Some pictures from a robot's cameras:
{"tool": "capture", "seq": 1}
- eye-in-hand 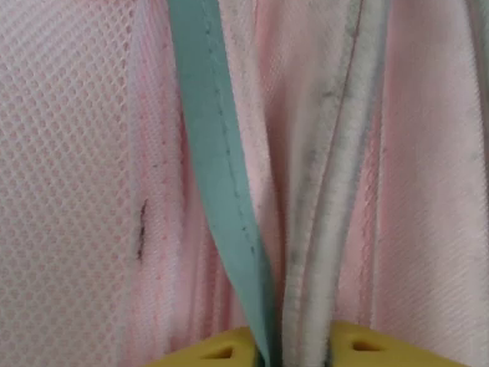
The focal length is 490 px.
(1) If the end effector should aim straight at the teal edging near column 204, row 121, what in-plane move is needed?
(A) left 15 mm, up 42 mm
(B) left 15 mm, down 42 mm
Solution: (A)
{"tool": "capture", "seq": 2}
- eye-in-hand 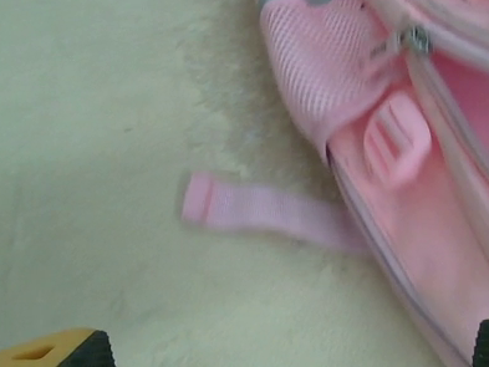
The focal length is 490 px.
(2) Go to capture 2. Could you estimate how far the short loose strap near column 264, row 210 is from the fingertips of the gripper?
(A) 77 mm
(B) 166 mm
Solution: (B)
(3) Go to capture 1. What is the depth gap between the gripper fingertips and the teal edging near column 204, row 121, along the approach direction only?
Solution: 11 mm
